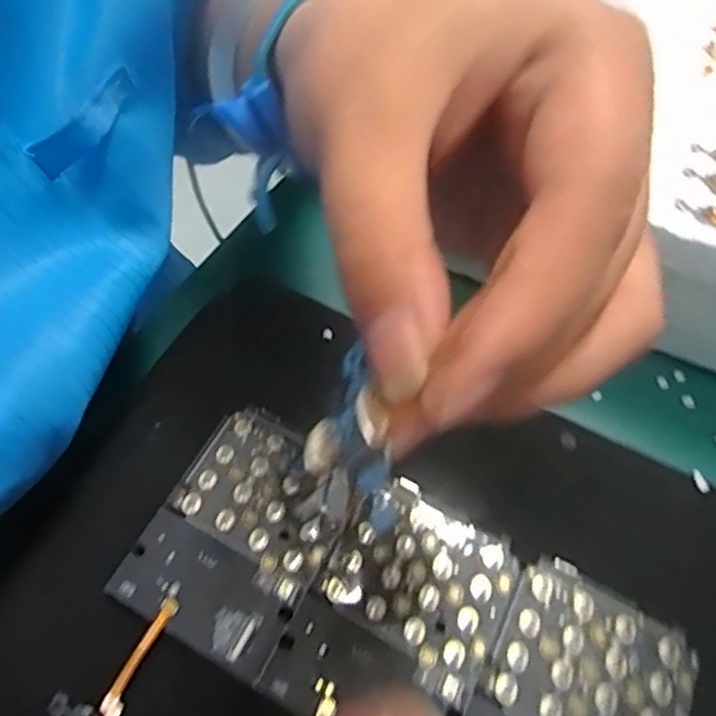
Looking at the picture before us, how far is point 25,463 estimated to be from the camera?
0.185m

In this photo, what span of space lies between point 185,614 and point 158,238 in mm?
129

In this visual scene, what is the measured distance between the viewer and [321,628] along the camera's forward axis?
8.22 inches

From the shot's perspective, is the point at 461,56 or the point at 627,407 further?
the point at 627,407

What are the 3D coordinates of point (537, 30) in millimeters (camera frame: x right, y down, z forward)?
(31, -58, 123)

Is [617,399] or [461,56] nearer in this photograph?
[461,56]

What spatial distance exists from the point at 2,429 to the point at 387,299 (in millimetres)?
125

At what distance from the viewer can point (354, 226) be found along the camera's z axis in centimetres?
11.9

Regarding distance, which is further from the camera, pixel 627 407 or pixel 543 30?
pixel 627 407

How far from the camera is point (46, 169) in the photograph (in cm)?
21.1

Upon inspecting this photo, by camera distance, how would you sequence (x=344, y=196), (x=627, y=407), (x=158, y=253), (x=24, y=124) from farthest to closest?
(x=627, y=407) > (x=158, y=253) > (x=24, y=124) > (x=344, y=196)

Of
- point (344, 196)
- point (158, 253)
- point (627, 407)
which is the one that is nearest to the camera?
point (344, 196)

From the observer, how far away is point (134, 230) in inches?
9.19

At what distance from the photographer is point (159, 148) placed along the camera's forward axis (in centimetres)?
23.9

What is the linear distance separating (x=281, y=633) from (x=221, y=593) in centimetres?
2.2

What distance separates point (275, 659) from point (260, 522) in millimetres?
43

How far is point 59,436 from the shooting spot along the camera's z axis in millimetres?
194

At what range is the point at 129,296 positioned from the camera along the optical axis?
223mm

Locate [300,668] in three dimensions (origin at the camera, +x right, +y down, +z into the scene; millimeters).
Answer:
(-18, 93, 202)

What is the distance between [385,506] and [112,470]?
97 millimetres

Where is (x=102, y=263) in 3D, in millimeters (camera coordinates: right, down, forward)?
(-88, -32, 221)

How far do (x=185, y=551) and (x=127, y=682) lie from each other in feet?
0.136

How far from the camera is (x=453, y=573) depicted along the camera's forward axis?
0.223 m
